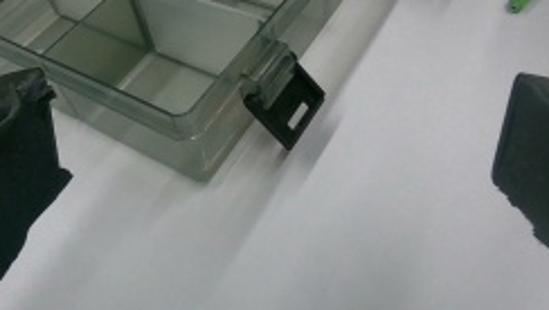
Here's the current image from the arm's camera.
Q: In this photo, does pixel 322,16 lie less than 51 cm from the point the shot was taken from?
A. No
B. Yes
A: B
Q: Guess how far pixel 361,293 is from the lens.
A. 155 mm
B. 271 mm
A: A
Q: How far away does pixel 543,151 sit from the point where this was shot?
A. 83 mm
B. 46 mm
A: A
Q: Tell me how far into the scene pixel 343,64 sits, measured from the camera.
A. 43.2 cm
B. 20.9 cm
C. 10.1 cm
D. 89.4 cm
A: B
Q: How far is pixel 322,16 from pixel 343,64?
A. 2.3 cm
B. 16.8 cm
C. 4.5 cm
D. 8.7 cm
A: A
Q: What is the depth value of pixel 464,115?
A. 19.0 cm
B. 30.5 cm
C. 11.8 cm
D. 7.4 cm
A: A
